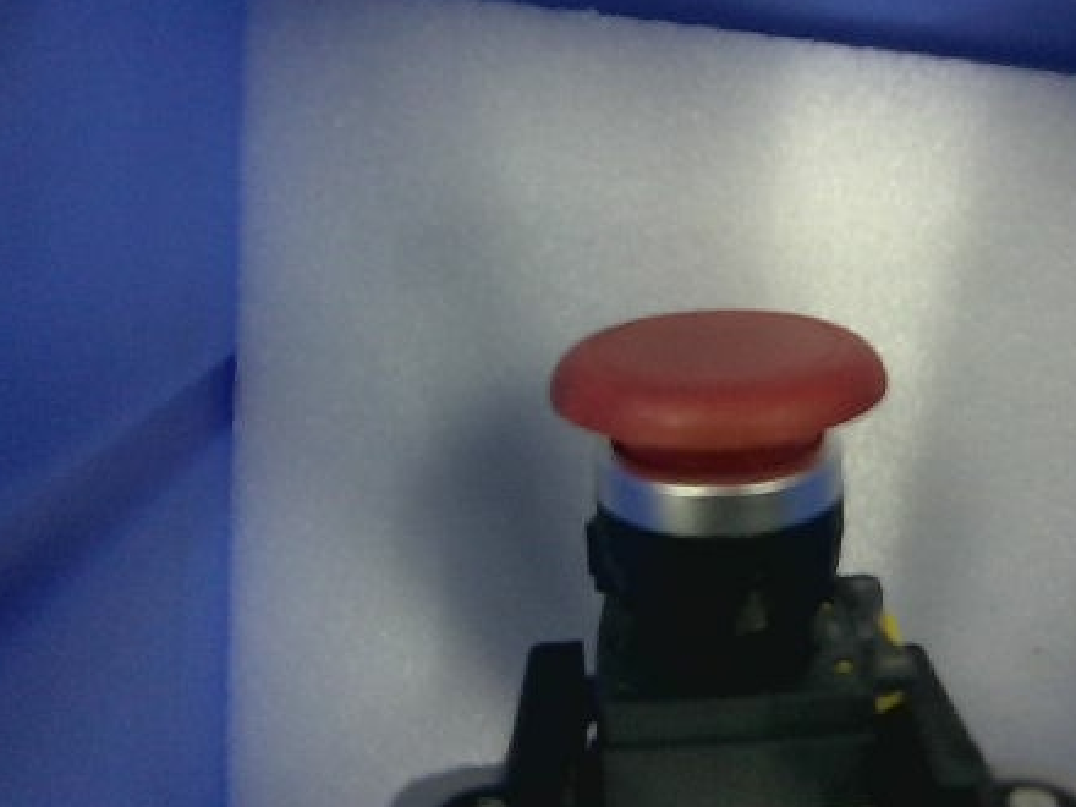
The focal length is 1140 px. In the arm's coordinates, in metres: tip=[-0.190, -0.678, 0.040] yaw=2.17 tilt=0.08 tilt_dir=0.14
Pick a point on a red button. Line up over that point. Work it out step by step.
Red button: at (700, 394)
Going straight down, the gripper lands at: (727, 712)
Gap right in the picture ≈ -0.003 m
Gap up in the picture ≈ 0.052 m
Picture right, in the arm's axes = (cos(yaw), sin(yaw)) = (cos(2.17), sin(2.17)) = (-0.564, 0.826)
Picture up, in the arm's axes = (-sin(yaw), cos(yaw)) = (-0.826, -0.564)
Move = gap right × picture right + gap up × picture up = -0.003 × (-0.564, 0.826) + 0.052 × (-0.826, -0.564) = (-0.041, -0.032) m
New position = tip + move = (-0.190, -0.678) + (-0.041, -0.032) = (-0.231, -0.710) m
Distance to move = √((-0.041)² + (-0.032)²) = 0.052 m
Lined up before moving (within 0.02 m)? 0.052 ≥ 0.02, so no
